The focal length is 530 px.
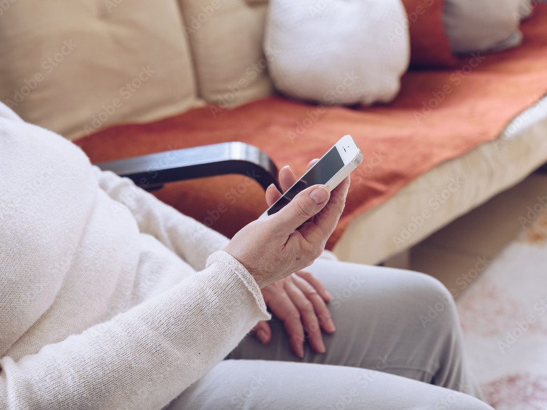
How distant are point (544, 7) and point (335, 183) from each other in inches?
92.0

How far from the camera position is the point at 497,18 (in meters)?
2.06

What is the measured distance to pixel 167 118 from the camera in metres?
1.57

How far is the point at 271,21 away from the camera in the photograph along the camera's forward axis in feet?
5.65

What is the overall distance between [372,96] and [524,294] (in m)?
0.74

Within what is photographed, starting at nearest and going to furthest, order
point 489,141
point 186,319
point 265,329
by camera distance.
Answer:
1. point 186,319
2. point 265,329
3. point 489,141

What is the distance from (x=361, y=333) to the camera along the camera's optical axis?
2.60ft

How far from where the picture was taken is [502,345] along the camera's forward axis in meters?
1.27

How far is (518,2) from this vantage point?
2.13 meters

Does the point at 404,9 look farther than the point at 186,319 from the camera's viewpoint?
Yes

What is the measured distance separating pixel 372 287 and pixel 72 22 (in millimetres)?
1009

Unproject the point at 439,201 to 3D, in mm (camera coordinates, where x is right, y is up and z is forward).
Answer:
(402, 10, 1282)

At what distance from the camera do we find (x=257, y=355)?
2.57ft

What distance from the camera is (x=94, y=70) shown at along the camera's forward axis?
138 cm

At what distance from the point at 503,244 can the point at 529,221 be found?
211 mm

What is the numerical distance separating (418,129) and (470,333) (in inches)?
21.6

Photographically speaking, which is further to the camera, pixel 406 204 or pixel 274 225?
pixel 406 204

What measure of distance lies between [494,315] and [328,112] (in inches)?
29.2

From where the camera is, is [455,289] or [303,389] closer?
[303,389]

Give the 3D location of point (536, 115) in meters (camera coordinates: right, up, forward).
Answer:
(0.77, 0.26, 1.54)

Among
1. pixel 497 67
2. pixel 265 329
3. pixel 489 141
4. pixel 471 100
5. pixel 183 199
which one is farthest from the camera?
pixel 497 67

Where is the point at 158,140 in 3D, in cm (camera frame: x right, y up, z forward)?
(-30, 17, 138)

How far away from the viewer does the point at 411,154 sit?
1.27 metres
